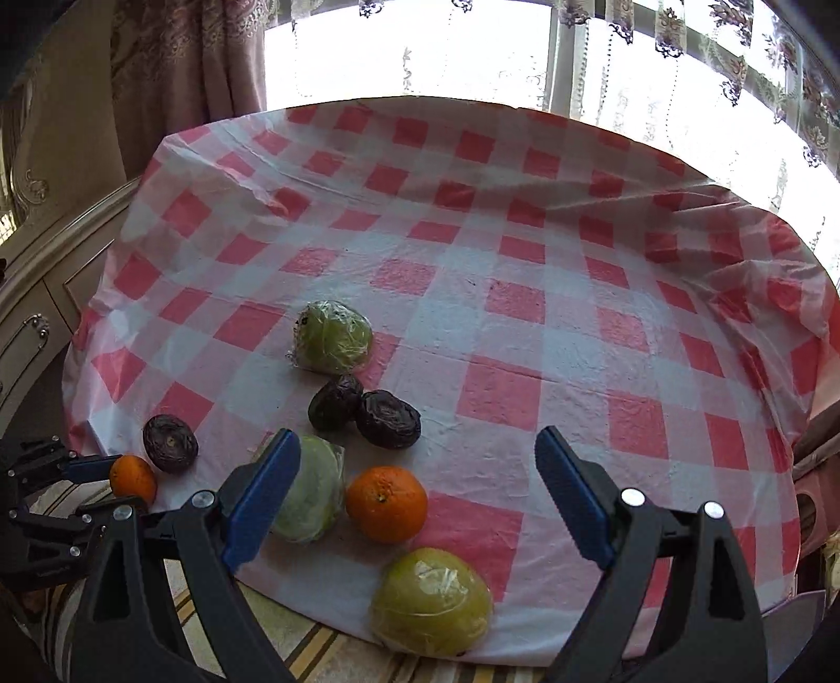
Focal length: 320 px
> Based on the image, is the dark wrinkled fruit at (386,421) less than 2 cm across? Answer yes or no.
no
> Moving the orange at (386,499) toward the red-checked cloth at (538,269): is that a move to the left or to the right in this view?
right
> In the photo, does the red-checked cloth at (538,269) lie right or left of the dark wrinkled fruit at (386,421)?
right
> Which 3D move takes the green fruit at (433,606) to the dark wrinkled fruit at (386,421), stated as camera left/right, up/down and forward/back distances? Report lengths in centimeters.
2.4 cm to the left, 7.0 cm up, 7.2 cm forward
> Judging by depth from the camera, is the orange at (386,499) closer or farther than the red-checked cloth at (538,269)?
closer
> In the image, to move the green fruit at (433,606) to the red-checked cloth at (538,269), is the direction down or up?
up
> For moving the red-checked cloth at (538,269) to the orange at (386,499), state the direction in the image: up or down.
down
